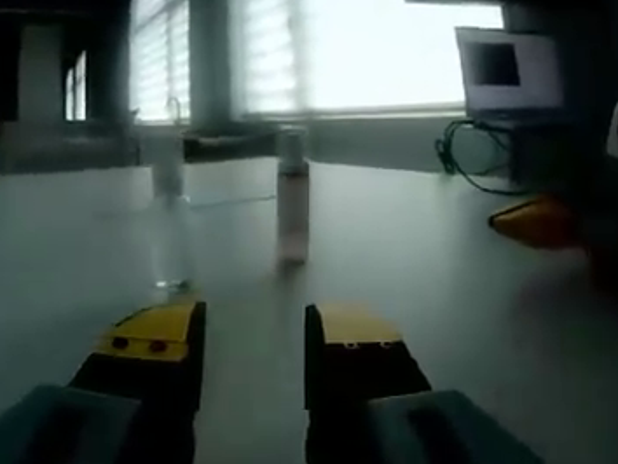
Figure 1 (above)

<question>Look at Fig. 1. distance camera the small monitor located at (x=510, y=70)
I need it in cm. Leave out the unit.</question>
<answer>82.3</answer>
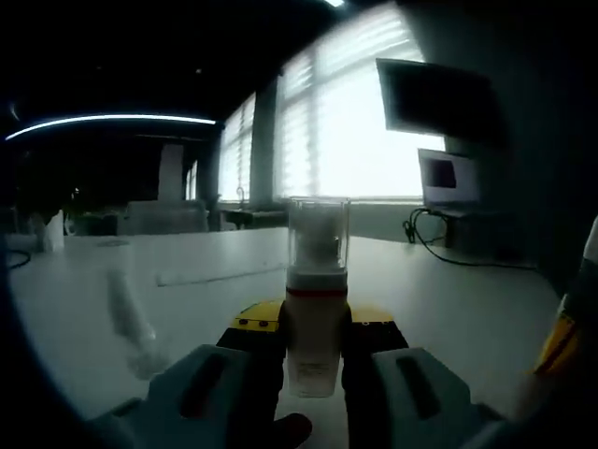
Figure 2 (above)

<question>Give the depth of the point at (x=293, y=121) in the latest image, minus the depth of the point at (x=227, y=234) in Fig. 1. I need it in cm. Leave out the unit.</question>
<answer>152.7</answer>
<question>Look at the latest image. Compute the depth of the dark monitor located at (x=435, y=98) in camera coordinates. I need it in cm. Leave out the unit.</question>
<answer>56.4</answer>
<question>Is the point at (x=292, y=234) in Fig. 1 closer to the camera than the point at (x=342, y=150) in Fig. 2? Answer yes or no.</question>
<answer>Yes</answer>
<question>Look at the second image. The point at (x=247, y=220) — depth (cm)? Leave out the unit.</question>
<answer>172.7</answer>
